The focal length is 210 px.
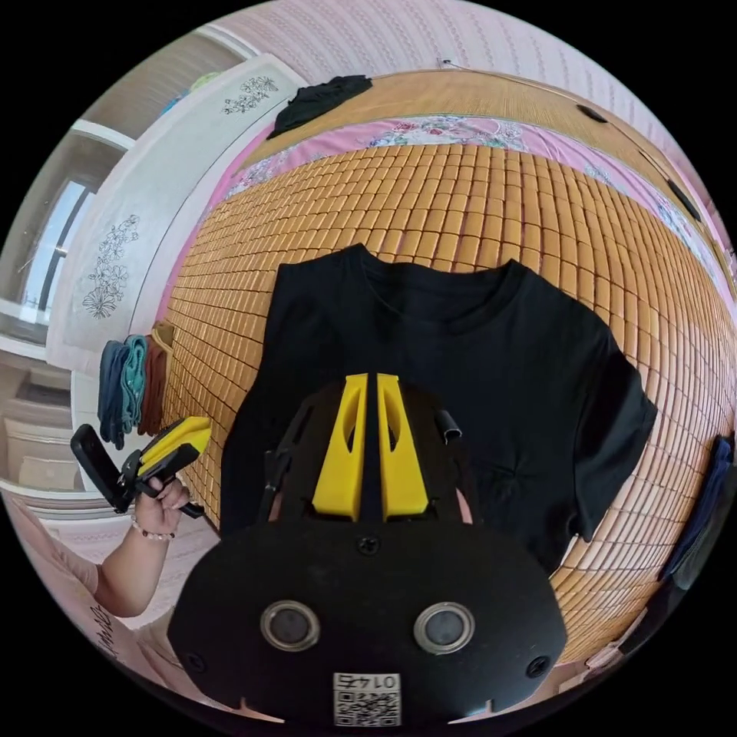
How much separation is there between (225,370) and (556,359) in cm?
41.1

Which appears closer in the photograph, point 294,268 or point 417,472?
point 417,472

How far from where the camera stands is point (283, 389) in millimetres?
236

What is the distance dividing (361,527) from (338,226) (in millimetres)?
313

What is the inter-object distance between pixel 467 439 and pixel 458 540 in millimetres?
134

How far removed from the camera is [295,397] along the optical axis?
0.747 ft

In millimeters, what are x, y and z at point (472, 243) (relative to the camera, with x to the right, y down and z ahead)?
(108, -132, 179)

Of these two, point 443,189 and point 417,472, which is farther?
point 443,189

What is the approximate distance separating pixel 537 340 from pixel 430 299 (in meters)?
0.10

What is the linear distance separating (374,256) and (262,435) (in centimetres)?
24.7

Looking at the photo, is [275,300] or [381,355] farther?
[275,300]

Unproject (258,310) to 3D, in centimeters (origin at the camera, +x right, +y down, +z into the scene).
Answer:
(-15.7, -9.2, 28.1)

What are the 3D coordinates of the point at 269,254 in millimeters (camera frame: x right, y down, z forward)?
(-158, -193, 296)

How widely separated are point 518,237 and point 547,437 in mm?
192

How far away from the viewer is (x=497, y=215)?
17.0 cm

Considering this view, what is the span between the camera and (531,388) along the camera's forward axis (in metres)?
0.14

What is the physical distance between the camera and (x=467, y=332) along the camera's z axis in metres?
0.17

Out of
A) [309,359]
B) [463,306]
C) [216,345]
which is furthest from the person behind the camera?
[216,345]

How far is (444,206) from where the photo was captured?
0.19 metres

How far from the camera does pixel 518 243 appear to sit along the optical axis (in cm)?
15.9

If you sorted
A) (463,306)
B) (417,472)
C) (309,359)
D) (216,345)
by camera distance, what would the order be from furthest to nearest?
(216,345) → (309,359) → (463,306) → (417,472)

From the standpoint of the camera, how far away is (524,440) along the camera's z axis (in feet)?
0.47

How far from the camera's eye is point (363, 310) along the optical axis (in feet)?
0.69
